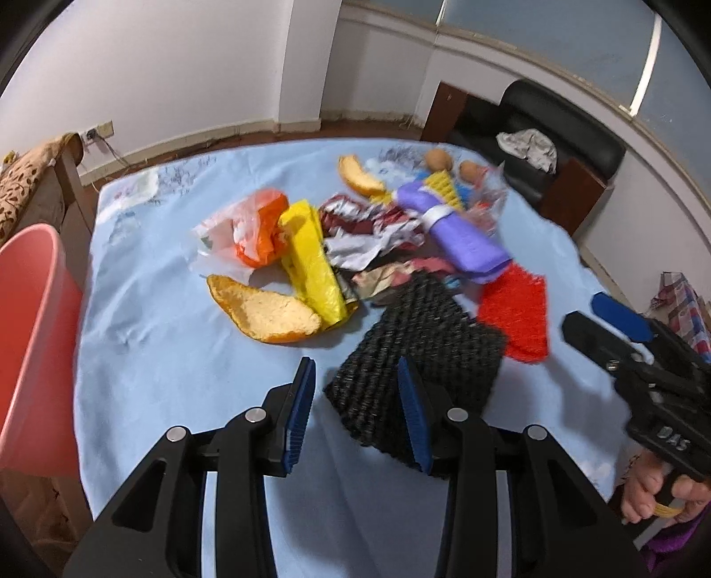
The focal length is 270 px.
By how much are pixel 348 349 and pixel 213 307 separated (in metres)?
0.088

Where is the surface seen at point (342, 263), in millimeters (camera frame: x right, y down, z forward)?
(-8, -17, 157)

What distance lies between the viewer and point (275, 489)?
0.102 m

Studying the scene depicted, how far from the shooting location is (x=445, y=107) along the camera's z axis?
3.429 feet

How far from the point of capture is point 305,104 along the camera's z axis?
4.468 ft

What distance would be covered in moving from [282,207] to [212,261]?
6.2 cm

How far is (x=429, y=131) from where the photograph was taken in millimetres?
1187

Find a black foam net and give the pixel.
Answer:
(418, 351)

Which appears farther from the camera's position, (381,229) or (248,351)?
(381,229)

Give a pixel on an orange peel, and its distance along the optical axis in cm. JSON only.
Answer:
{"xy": [267, 311], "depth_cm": 15.7}

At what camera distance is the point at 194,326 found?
0.143 m

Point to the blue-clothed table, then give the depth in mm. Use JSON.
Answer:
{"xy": [156, 356], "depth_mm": 125}

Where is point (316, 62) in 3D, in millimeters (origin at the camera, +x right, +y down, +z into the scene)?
(-229, -1327, 1147)

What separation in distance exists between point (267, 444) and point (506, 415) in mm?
150

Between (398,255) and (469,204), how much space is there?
101mm

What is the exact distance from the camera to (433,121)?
1.139 metres

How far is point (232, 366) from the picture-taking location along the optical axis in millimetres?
137

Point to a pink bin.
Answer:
(31, 334)

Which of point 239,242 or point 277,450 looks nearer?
point 277,450

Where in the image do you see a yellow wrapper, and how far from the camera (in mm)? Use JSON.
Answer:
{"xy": [311, 262], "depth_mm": 157}

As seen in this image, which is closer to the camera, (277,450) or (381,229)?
(277,450)

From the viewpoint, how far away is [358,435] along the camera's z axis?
123 mm

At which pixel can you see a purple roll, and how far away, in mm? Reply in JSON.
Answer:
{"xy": [462, 240], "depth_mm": 160}
